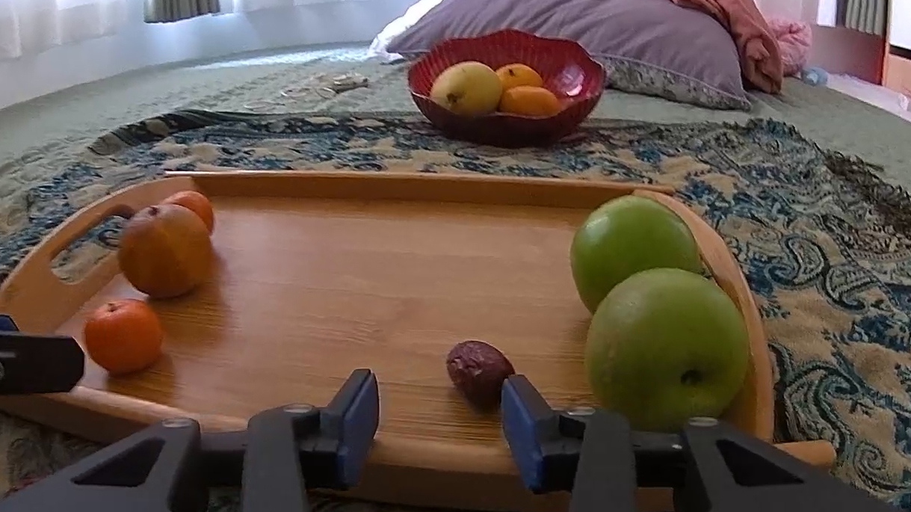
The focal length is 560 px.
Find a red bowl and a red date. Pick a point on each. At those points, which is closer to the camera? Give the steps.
Red bowl: pixel (569, 72), depth ≈ 60.2 cm
Red date: pixel (479, 365), depth ≈ 19.4 cm
Comparison: 19.4 < 60.2
Answer: red date
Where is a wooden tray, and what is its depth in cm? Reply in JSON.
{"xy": [374, 266], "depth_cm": 29.6}
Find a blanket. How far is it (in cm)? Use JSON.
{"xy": [897, 311], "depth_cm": 23.4}
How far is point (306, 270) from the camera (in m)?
0.293
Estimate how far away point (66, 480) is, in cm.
6.1
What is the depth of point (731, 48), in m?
0.832
